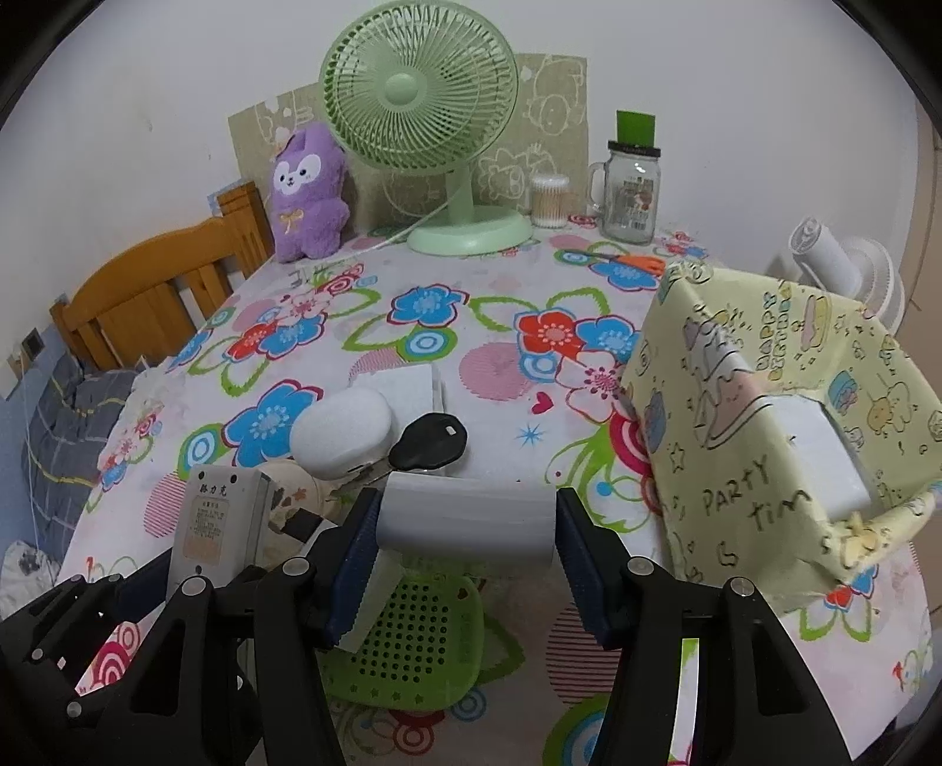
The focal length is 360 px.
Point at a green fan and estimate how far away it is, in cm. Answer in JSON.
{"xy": [421, 118], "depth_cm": 27.1}
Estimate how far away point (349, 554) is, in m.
0.082
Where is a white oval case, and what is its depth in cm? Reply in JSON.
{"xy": [342, 433], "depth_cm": 16.2}
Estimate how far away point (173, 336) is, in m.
0.653
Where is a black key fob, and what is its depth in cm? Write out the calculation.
Pixel: (428, 441)
Opposite edges: (396, 443), (467, 439)
Size in the image = √((467 - 396)² + (443 - 439)²) = 71 px
Physical size ≈ 3.4 cm
Depth = focal length × physical size / size in the image = 360 × 3.4 / 71 = 17.2 cm
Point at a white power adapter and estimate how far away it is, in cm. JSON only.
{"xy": [468, 519], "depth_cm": 10.5}
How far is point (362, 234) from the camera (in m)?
0.531
